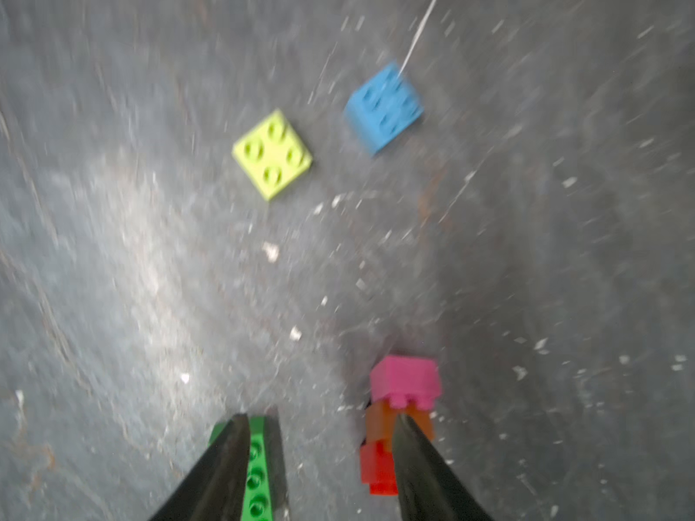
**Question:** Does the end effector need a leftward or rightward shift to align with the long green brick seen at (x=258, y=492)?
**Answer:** left

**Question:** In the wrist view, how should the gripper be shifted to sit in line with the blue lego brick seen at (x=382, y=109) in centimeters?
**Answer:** right: 3, up: 9

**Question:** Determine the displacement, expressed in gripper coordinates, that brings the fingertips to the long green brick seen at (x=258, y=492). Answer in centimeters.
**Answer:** left: 4, down: 10, forward: 3

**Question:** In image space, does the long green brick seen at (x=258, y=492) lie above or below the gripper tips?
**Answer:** below

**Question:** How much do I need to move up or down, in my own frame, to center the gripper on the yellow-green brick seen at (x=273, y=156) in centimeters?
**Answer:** up: 6

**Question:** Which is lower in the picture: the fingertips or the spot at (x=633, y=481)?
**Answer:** the spot at (x=633, y=481)

